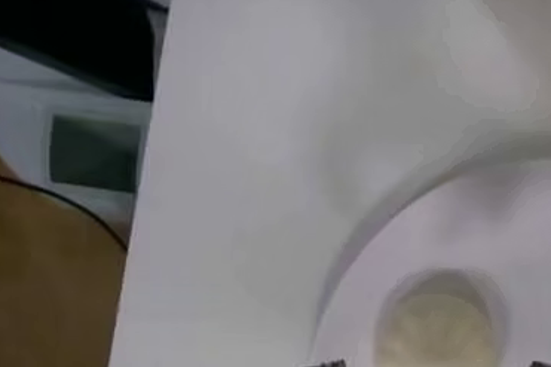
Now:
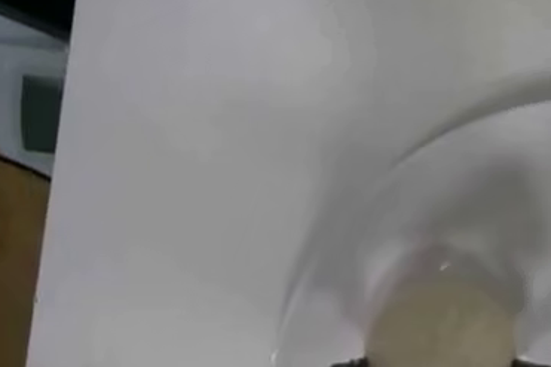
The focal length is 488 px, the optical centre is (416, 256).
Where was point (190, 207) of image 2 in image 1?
[238, 240]
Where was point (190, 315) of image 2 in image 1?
[237, 324]
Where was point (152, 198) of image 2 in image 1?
[207, 233]
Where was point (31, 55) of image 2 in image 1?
[62, 97]
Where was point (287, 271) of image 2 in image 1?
[313, 289]
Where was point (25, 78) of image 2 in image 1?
[56, 117]
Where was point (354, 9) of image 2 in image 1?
[366, 90]
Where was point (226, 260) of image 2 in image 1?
[265, 281]
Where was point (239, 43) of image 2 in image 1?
[278, 115]
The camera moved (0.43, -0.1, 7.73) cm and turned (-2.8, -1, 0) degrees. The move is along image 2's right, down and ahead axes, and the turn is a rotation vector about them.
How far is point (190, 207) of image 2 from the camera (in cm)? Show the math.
In image 1: (238, 240)
Lens distortion: small
With the camera's turn undone = (238, 240) rotated by (2.8, 1, 0) degrees = (247, 216)
Shift in x = 247 - 190 = 57 px
Pixels from centre = 247 - 416 = -169 px
Depth = (focal length * move right - pixels from centre * move ahead) / shift = (488 * 0.43 - (-169) * 7.73) / 57 = (209.84 - (-1306.37)) / 57 = 1516.21 / 57 = 26.6 cm
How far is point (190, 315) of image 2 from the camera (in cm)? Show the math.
In image 1: (237, 324)
Lens distortion: small
With the camera's turn undone = (237, 324) rotated by (2.8, 1, 0) degrees = (248, 299)
Shift in x = 248 - 190 = 58 px
Pixels from centre = 248 - 416 = -168 px
Depth = (focal length * move right - pixels from centre * move ahead) / shift = (488 * 0.43 - (-168) * 7.73) / 58 = (209.84 - (-1298.64)) / 58 = 1508.48 / 58 = 26.0 cm
